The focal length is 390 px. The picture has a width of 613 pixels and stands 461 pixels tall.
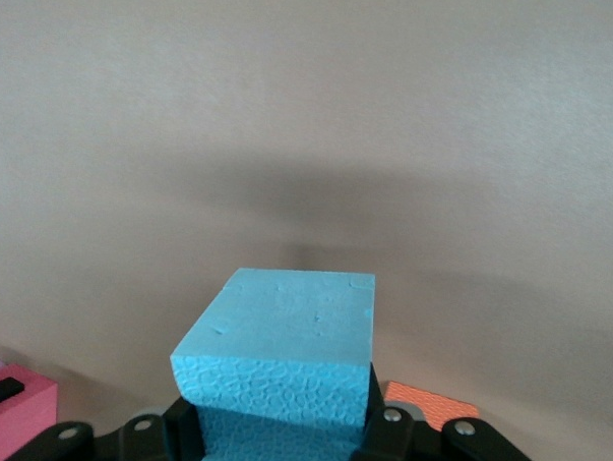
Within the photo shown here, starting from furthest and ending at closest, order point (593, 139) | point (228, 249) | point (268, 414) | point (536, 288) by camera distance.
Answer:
point (228, 249) > point (536, 288) > point (593, 139) > point (268, 414)

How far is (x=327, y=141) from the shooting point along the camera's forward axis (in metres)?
0.260

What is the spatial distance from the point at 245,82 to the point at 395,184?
12.4cm

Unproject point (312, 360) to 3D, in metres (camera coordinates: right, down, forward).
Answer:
(0.002, 0.036, 0.109)

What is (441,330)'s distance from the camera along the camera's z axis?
257 mm

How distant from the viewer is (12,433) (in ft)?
1.197

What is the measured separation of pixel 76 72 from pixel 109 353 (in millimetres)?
243

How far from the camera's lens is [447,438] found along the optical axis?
0.336ft

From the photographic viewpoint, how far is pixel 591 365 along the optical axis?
0.760ft

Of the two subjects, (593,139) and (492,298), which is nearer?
(593,139)

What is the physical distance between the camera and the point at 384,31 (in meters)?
0.236

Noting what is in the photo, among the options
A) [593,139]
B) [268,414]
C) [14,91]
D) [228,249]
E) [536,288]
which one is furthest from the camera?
[14,91]

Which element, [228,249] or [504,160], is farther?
[228,249]

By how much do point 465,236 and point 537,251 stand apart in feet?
0.137

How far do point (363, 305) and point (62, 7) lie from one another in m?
0.338

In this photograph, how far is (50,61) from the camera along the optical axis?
32.3cm

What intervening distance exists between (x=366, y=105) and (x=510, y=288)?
0.145 m

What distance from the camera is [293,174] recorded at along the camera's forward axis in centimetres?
27.2

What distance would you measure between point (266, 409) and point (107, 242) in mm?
277

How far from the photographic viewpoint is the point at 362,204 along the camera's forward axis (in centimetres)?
26.0

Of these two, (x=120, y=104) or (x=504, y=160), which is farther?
(x=120, y=104)

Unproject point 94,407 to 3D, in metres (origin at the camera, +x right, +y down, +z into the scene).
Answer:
(-0.207, 0.172, 0.381)

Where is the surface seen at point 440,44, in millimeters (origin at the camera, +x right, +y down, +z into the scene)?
(78, -109, 228)
